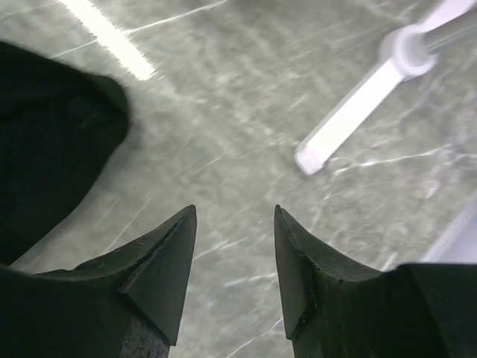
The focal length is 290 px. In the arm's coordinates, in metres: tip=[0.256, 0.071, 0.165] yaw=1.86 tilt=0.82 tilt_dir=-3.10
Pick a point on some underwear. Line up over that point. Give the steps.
Underwear: pixel (45, 134)
Where the gripper would land: (202, 181)
Offset right in the image ≈ -0.139 m
Offset up in the image ≈ 0.047 m
Image right, in the arm's axes = (cos(yaw), sin(yaw)) = (cos(1.86), sin(1.86)) = (-0.285, 0.958)
Image up, in the arm's axes = (-sin(yaw), cos(yaw)) = (-0.958, -0.285)
Move = offset right · image right + offset up · image up = -0.139 · (-0.285, 0.958) + 0.047 · (-0.958, -0.285) = (-0.005, -0.147) m
New position = tip + move = (0.256, 0.071) + (-0.005, -0.147) = (0.251, -0.076) m
Distance to move = √((-0.005)² + (-0.147)²) = 0.147 m
Lined up already (within 0.02 m)? 0.147 ≥ 0.02, so no
